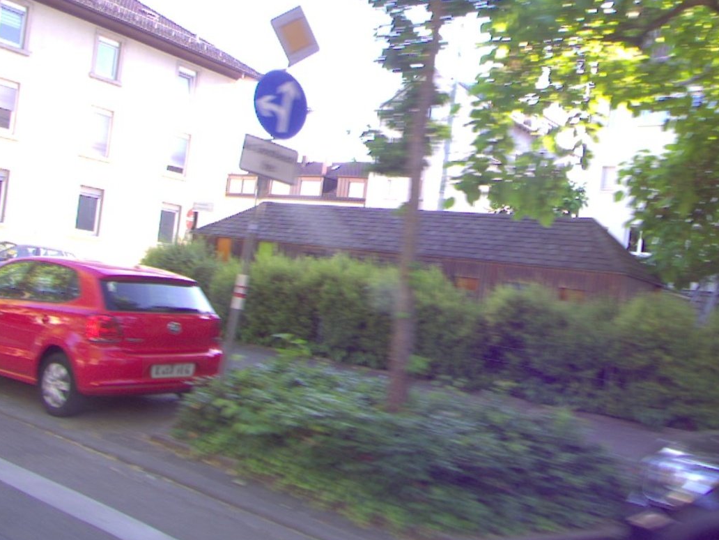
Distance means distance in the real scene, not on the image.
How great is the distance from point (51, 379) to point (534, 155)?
21.2 ft

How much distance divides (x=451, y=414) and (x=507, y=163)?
3.94 meters

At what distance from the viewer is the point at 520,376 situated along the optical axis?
937 centimetres

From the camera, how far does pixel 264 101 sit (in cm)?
619

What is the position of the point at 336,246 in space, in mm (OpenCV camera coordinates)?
(-408, -431, 13709)

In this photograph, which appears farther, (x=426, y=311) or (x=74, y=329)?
(x=426, y=311)

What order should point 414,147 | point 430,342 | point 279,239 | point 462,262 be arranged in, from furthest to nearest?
point 279,239
point 462,262
point 430,342
point 414,147

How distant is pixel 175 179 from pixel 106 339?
2511 cm

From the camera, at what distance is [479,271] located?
1159cm

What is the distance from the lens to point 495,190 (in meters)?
8.68

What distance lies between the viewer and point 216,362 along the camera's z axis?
7539 millimetres

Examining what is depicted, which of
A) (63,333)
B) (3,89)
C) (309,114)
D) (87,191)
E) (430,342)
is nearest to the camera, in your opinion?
(309,114)

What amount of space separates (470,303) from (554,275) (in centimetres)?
151

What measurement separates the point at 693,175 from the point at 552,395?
473 centimetres

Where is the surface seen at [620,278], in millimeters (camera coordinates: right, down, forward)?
(3955, 121, 9969)

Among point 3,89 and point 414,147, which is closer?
point 414,147

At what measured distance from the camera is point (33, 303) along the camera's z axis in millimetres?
7499

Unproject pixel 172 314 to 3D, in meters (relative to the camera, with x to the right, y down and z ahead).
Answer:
(-1.81, 0.43, 7.15)

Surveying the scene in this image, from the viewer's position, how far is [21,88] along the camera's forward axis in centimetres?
2691

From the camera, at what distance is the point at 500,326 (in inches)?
378

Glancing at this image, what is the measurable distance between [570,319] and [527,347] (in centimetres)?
68

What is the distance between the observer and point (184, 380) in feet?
23.6

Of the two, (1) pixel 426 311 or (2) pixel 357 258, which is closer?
(1) pixel 426 311
